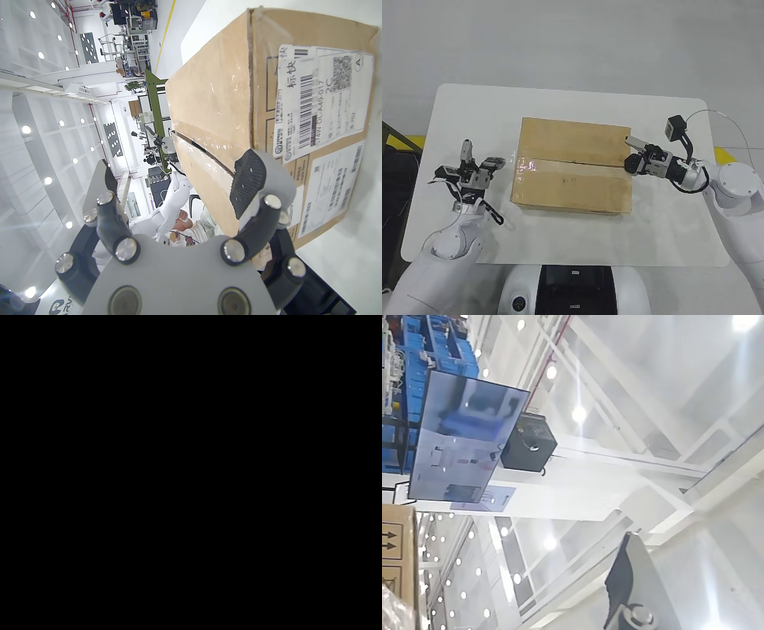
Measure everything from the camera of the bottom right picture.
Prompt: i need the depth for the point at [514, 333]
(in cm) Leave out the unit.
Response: 640.7

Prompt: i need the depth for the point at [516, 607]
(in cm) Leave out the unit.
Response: 551.5

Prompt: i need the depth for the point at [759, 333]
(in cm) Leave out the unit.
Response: 430.7

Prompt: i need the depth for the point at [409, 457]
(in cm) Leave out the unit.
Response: 253.2

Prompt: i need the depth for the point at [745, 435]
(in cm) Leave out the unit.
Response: 491.9

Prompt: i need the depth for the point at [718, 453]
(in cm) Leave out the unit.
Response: 523.1

